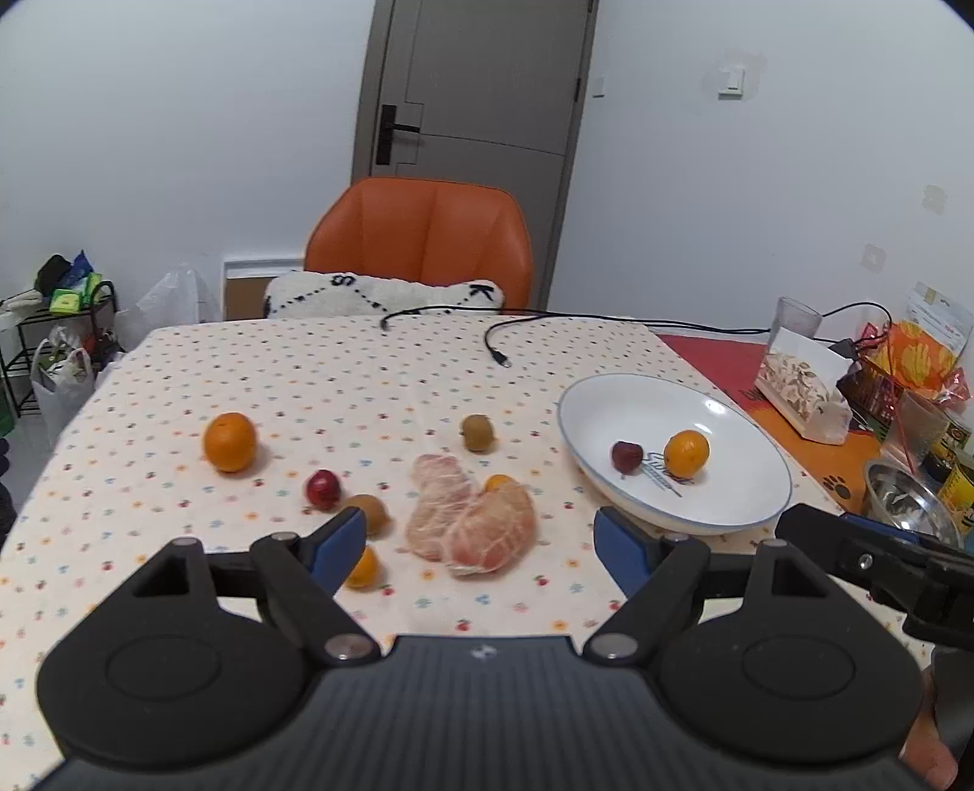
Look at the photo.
Prompt: Is the dark red fruit at column 322, row 490 to the right of the white plate at column 742, row 487 or to the left of it, in the image?
Response: Left

Prompt: Is the dark red fruit at column 322, row 490 narrower than a width of 10 mm? Write 1 for yes and 0 for no.
Response: 0

